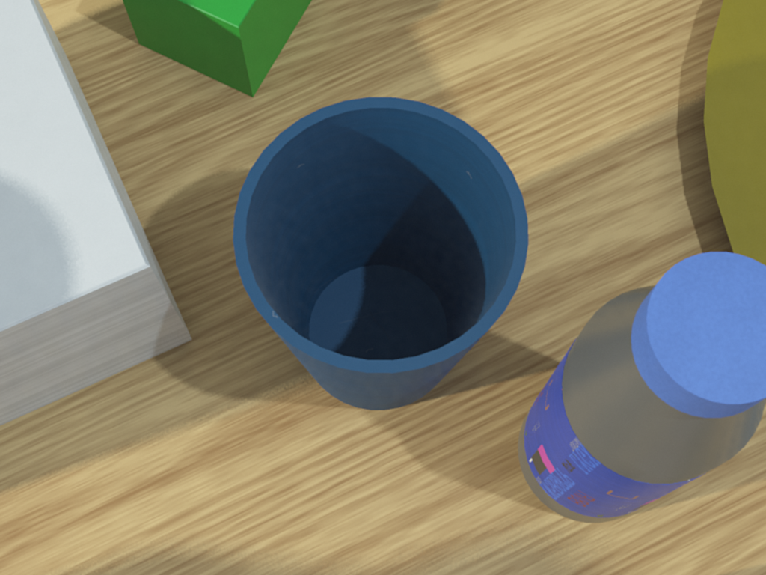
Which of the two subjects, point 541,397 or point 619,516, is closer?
point 541,397

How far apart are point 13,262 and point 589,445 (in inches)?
5.89

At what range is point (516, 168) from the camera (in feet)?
1.21

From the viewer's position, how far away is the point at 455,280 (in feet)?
1.07

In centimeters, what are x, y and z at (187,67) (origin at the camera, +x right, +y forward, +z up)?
(-6.7, 37.9, 7.5)

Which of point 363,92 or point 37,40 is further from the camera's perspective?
point 363,92

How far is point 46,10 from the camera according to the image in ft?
1.26

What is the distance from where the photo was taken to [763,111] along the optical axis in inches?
14.28

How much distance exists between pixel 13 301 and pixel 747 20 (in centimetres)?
25.2

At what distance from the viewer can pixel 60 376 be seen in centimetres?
32.4

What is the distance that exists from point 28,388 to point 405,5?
0.18 metres

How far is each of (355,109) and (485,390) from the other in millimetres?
111

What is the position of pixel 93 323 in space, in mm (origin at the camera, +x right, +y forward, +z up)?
(-78, 299, -10)

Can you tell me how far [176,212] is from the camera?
14.28 inches

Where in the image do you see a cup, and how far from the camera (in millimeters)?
[380,245], 341 millimeters

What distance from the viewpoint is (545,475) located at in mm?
308

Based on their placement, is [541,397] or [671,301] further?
[541,397]

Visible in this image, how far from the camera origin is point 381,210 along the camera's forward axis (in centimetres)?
32.1
